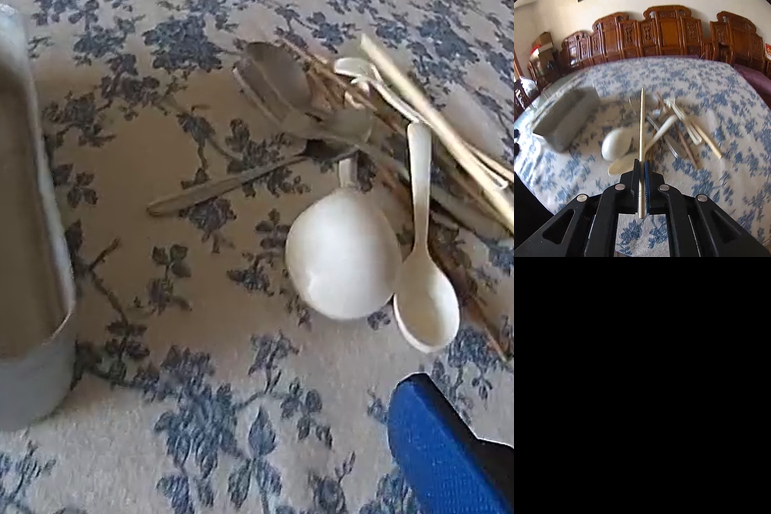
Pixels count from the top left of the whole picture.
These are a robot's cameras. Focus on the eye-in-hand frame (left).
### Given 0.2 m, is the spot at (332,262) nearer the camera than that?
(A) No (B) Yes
A

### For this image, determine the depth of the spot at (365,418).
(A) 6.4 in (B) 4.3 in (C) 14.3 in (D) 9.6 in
D

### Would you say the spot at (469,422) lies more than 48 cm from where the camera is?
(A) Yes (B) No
B

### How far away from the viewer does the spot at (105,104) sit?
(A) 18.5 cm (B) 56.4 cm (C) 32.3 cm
C

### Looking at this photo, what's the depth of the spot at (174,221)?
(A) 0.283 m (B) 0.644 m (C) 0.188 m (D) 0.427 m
A

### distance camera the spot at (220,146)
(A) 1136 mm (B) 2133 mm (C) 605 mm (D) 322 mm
D

